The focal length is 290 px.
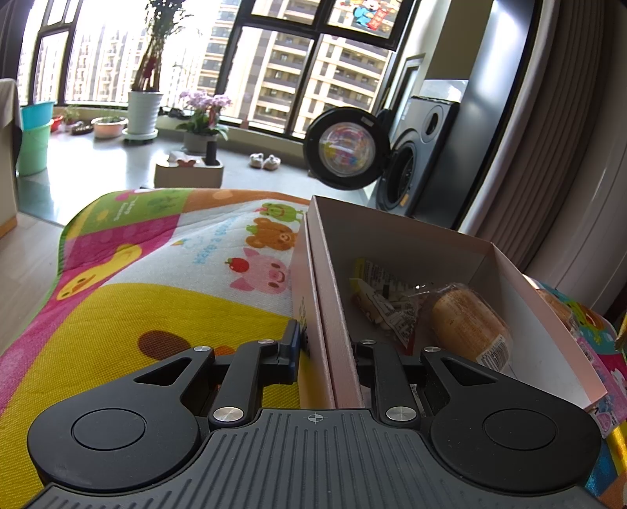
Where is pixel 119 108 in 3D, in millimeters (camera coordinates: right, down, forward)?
(-1844, -1415, 2010)

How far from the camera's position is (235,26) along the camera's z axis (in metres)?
1.785

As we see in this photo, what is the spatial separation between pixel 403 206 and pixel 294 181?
96.5 cm

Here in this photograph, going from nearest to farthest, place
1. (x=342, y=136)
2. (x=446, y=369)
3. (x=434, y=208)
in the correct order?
1. (x=446, y=369)
2. (x=434, y=208)
3. (x=342, y=136)

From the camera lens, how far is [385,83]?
2049 mm

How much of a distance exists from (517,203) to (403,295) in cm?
74.9

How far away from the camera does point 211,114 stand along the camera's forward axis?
1.876 meters

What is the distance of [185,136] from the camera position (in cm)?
192.1

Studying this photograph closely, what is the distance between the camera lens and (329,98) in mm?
2181

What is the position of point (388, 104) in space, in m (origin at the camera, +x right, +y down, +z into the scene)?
(0.569, -1.211, 2.013)

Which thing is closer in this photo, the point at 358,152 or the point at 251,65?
the point at 358,152

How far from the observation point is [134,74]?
6.362 feet

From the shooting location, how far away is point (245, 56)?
6.456 feet

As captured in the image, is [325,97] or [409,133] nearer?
[409,133]

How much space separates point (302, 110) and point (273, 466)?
8.380ft

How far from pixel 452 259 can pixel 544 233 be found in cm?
78.6

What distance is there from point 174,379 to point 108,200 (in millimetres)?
472

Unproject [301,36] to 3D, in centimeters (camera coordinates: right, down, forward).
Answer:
(-12.3, -181.6, 187.4)

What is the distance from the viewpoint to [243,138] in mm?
2255

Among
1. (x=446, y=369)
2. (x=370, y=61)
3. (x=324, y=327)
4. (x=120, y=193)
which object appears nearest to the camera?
(x=446, y=369)

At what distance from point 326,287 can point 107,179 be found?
5.735ft

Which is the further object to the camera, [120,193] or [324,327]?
[120,193]

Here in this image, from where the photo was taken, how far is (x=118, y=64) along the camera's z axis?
186.1 cm
